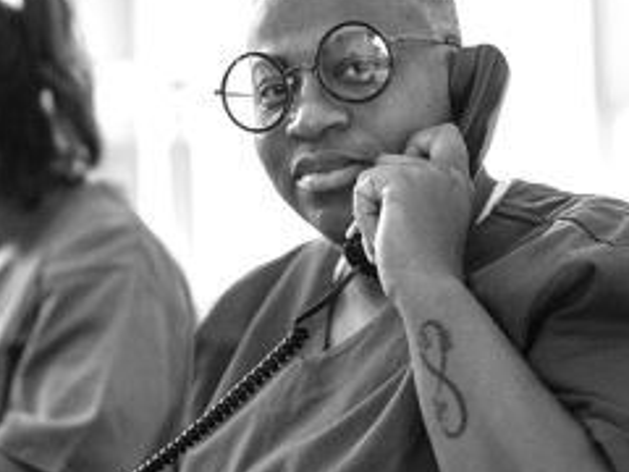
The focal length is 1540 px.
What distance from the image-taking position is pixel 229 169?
384cm

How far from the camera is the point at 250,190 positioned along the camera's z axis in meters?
3.94

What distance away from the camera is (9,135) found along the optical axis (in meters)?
2.12

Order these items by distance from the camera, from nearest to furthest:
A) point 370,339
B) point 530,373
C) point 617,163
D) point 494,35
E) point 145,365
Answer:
point 530,373 < point 370,339 < point 145,365 < point 494,35 < point 617,163

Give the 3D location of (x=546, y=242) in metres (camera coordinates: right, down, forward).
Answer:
(0.18, 0.00, 1.23)

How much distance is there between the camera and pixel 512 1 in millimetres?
3602

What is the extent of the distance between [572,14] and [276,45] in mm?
2323

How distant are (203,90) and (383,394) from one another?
196cm

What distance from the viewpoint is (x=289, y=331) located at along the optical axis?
4.98ft

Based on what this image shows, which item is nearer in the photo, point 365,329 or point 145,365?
point 365,329

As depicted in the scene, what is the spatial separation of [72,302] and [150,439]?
20cm

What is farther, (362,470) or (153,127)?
(153,127)

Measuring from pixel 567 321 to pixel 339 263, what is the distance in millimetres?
394

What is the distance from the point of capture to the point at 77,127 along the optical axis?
7.12 feet

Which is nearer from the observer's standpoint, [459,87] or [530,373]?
[530,373]

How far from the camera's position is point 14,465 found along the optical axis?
1809mm

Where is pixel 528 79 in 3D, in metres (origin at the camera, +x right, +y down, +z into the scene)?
(0.50, -0.37, 3.61)

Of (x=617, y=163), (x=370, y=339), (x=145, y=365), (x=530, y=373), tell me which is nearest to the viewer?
(x=530, y=373)

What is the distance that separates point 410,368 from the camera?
1.27 m

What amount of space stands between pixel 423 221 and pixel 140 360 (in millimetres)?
753

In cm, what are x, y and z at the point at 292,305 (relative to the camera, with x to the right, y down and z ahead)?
(-2, 7, 155)

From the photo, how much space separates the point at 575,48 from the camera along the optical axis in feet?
11.8

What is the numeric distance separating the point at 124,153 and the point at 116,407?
567 centimetres
